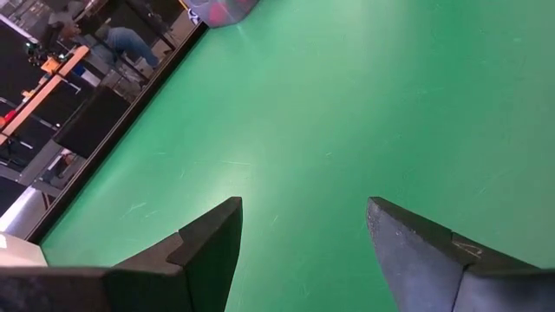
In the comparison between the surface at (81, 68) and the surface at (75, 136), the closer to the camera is the surface at (75, 136).
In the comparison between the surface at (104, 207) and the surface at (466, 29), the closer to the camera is the surface at (466, 29).
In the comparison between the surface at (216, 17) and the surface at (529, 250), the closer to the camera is the surface at (529, 250).
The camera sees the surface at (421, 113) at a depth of 18.6 cm.
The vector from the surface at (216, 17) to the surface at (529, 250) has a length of 54.0 cm.
